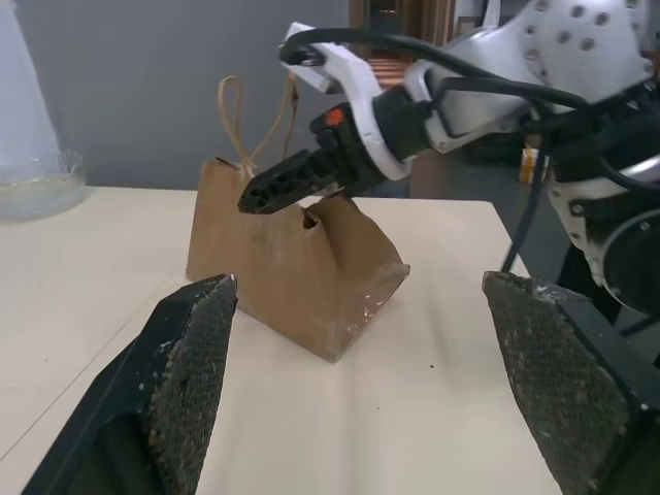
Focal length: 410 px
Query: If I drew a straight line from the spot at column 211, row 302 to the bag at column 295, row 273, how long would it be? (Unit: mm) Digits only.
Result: 243
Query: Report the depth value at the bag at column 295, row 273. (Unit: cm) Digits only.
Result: 32.6
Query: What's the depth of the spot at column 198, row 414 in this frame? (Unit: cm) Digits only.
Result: 7.4
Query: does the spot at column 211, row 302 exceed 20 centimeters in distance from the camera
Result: No
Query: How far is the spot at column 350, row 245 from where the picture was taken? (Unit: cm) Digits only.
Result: 31.8
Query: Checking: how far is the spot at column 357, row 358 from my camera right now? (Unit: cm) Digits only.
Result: 33.5
